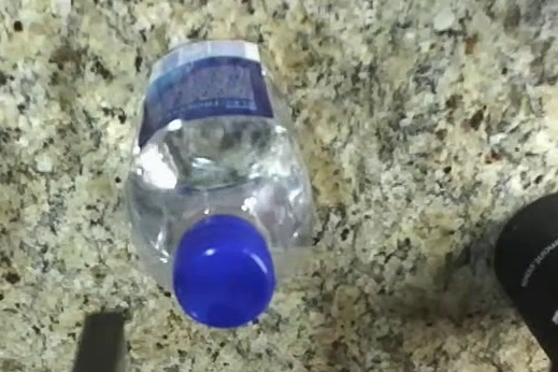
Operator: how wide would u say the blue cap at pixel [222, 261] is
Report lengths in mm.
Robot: about 29mm
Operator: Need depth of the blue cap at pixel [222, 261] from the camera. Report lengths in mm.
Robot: about 229mm
